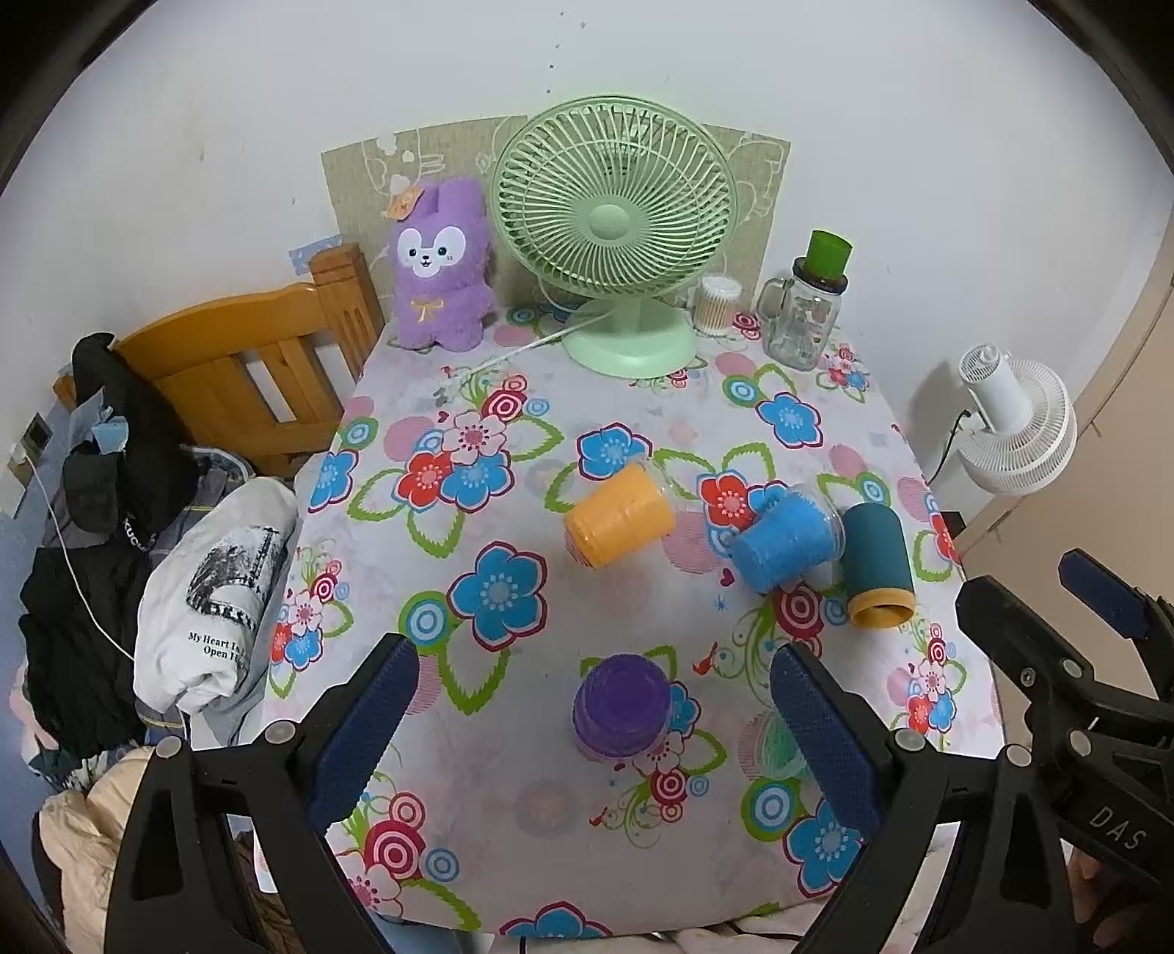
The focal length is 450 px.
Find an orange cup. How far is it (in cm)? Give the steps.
Position in the image: (618, 516)
Edges: (595, 490), (637, 550)
Span in pixels = sqrt((637 - 595)^2 + (550 - 490)^2) = 73 px
Actual span ≈ 5.9 cm
Distance = focal length * actual span / span in pixels = 450 * 5.9 / 73 = 36.4 cm
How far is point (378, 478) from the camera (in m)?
0.435
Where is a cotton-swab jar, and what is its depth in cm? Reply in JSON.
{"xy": [716, 305], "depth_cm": 53.8}
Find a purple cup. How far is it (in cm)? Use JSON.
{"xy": [621, 707], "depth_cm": 24.8}
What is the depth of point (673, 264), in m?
0.359
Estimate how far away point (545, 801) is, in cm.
28.1
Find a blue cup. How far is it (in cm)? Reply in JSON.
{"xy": [786, 540], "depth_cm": 33.9}
